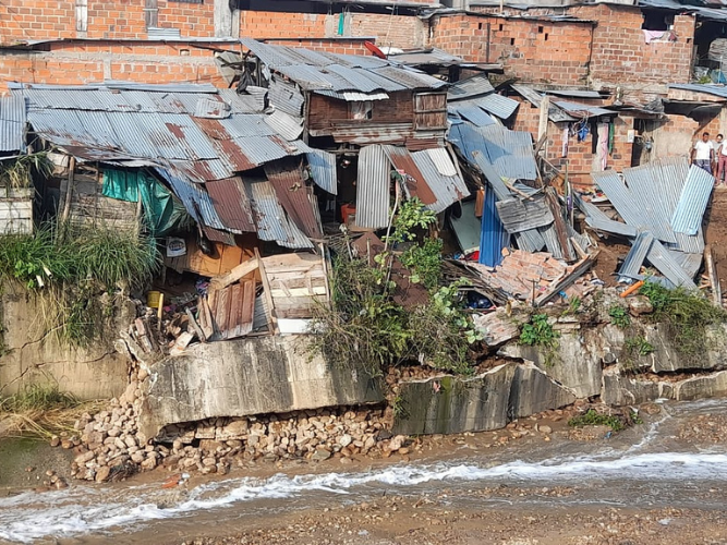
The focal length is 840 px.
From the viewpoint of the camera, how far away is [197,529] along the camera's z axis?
31.1ft

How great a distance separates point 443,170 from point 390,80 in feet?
5.76

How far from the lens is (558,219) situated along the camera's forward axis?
14.2m

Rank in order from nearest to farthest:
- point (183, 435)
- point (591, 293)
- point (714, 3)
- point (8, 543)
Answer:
point (8, 543) < point (183, 435) < point (591, 293) < point (714, 3)

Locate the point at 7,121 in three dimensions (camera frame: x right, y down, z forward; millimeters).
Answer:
(-4968, -2104, 11729)

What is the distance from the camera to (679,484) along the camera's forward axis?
35.6ft

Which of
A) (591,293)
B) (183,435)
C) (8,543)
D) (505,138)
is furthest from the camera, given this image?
(505,138)

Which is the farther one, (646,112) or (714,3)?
(714,3)

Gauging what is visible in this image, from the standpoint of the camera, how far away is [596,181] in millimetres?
16136

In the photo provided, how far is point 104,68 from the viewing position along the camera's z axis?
50.9 ft

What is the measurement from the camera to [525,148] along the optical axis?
1557cm

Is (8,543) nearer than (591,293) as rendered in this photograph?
Yes

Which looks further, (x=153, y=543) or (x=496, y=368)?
(x=496, y=368)

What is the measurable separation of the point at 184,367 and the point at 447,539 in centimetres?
399

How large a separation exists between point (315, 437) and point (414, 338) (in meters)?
1.92

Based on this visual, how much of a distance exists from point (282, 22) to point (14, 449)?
442 inches

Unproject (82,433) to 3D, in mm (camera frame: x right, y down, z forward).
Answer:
(-3680, 2104, 11018)

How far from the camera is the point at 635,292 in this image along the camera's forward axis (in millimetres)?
13690

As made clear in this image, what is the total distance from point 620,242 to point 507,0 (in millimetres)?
9249

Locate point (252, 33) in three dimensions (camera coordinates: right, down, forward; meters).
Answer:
(-2.41, -5.18, 18.25)

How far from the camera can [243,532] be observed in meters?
9.40

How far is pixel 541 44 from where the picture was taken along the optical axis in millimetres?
18898

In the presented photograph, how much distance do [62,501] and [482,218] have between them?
7.71m
